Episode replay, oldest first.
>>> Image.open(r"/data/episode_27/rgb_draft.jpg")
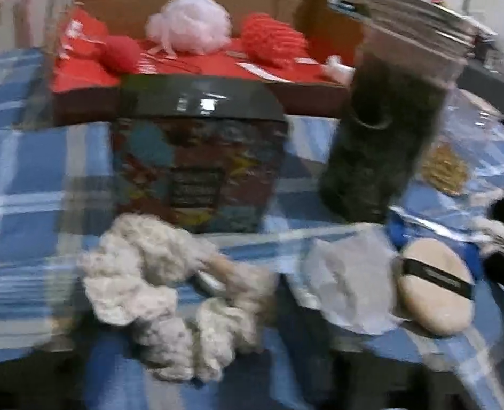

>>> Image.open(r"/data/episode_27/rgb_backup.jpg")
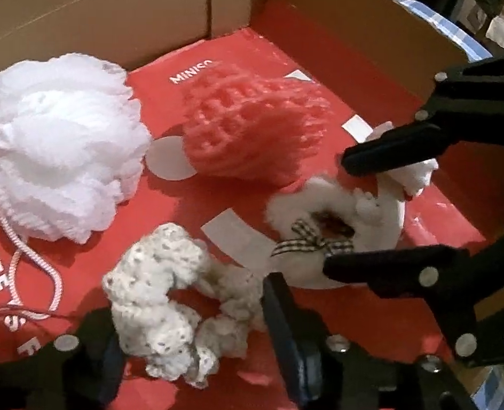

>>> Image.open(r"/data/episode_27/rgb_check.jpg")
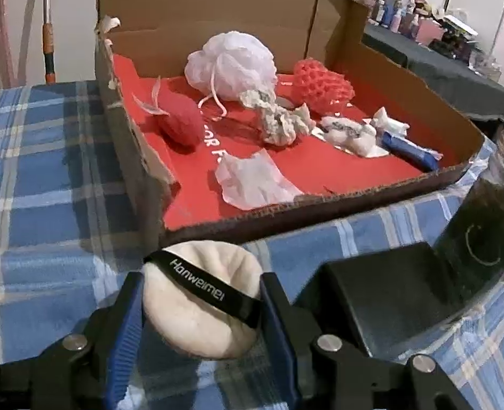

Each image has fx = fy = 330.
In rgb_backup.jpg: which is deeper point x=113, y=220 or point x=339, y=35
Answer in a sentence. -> Between point x=113, y=220 and point x=339, y=35, the one lying at greater depth is point x=339, y=35.
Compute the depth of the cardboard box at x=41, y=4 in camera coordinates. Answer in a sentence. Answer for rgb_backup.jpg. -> The distance from the camera to the cardboard box at x=41, y=4 is 11.7cm.
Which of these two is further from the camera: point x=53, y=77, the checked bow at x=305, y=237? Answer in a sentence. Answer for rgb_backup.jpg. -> Comparing how far point x=53, y=77 and the checked bow at x=305, y=237 are from the camera, the farther is the checked bow at x=305, y=237.
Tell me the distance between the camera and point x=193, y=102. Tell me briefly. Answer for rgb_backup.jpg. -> From the lens, point x=193, y=102 is about 12.9cm away.
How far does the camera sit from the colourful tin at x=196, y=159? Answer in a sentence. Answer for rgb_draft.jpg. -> Looking through the camera, the colourful tin at x=196, y=159 is about 12.2cm away.
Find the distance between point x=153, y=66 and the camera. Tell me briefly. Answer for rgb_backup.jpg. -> The range from the camera to point x=153, y=66 is 20.5cm.
